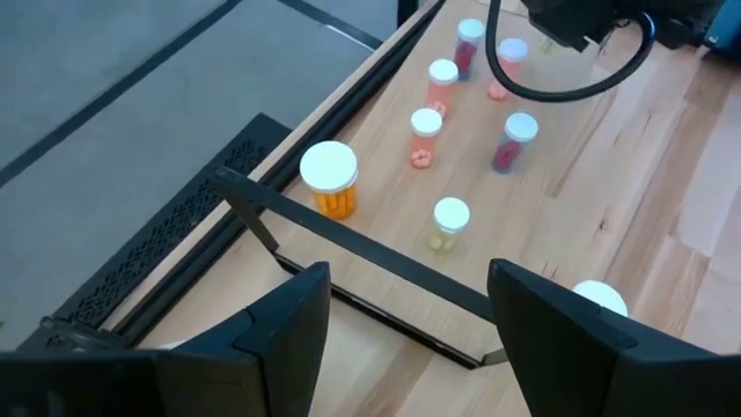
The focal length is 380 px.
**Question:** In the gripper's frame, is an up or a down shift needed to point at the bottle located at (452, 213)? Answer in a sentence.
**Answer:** To aim directly at the bottle located at (452, 213), the end effector must shift, in its own frame, down.

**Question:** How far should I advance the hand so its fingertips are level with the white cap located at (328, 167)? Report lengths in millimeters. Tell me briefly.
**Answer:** Close to 196 mm.

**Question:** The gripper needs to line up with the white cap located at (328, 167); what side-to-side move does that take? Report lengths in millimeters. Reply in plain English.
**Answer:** Roughly 47 mm to the left for the white cap located at (328, 167).

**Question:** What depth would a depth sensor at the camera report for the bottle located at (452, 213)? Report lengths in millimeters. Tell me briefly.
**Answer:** Estimated at 283 mm.

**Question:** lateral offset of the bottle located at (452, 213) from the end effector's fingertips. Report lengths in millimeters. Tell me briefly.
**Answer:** 48 mm to the right or so.

